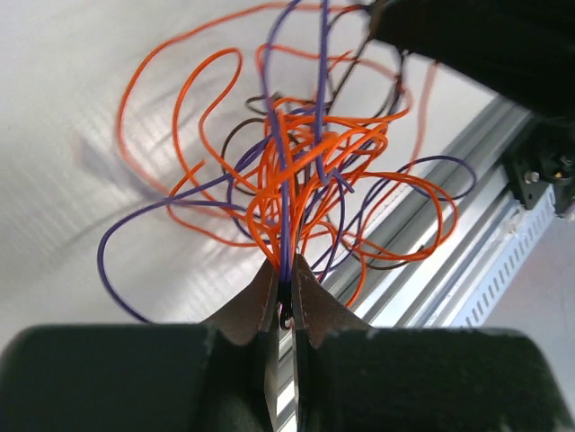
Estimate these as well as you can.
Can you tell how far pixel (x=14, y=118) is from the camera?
14.4 centimetres
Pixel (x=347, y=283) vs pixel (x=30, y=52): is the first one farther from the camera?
Yes
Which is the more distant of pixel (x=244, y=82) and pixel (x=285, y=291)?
Pixel (x=244, y=82)
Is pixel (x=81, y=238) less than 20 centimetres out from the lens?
Yes
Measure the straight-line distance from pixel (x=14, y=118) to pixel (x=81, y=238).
5.5 centimetres
